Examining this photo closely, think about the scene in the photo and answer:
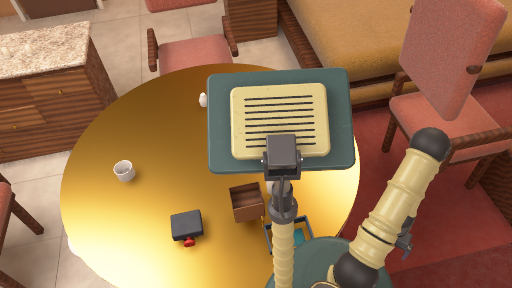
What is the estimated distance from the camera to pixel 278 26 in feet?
13.111

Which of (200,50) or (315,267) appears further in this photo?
(200,50)

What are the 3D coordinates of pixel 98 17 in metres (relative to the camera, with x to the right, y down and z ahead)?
(-1.846, -1.482, 4.356)

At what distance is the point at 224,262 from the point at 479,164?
1.783 metres

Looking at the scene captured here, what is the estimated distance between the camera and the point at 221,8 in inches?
169.96

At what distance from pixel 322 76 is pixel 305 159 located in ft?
0.509

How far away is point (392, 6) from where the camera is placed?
3147 mm

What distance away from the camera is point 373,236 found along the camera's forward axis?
94.4 centimetres

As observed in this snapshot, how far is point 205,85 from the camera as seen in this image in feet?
7.343

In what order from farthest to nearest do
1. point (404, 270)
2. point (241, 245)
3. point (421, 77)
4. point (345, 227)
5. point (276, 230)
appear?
point (345, 227) > point (404, 270) > point (421, 77) > point (241, 245) > point (276, 230)

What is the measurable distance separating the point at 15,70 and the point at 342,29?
2.348 meters

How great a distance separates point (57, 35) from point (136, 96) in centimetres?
93.4

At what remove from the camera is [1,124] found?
8.695 ft

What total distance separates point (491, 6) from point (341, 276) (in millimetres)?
1211

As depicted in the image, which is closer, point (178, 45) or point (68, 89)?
point (68, 89)

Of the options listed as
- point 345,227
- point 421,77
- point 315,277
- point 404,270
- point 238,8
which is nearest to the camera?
point 315,277

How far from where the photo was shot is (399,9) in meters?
3.110

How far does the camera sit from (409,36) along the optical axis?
1.996m

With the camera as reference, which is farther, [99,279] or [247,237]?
[99,279]

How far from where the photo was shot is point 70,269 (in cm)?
233.6

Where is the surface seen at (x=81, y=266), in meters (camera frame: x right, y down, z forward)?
(-1.101, 0.773, 2.345)

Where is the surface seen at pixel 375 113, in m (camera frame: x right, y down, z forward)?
(0.974, -0.249, 3.030)

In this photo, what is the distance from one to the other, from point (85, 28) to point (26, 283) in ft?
5.697
